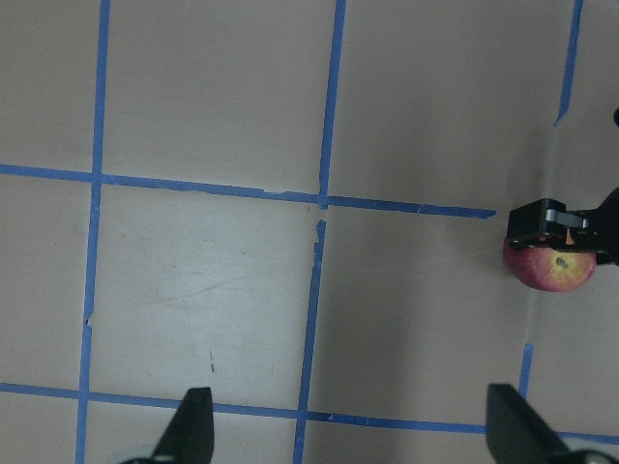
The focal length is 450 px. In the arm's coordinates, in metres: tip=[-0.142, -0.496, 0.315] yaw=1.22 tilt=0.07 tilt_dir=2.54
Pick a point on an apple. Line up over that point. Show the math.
Apple: at (548, 270)
Going straight down, the gripper lands at: (320, 275)
Error right in the picture ≈ 0.209 m
Error up in the picture ≈ 0.010 m
Picture right, in the arm's axes = (cos(yaw), sin(yaw)) = (cos(1.22), sin(1.22)) = (0.344, 0.939)
Picture up, in the arm's axes = (-sin(yaw), cos(yaw)) = (-0.939, 0.344)
Move = error right × picture right + error up × picture up = 0.209 × (0.344, 0.939) + 0.010 × (-0.939, 0.344) = (0.063, 0.200) m
Target = tip + move = (-0.142, -0.496) + (0.063, 0.200) = (-0.079, -0.296) m
Length of the move = √(0.063² + 0.200²) = 0.210 m
Already lined up (within 0.02 m)? 0.210 ≥ 0.02, so no
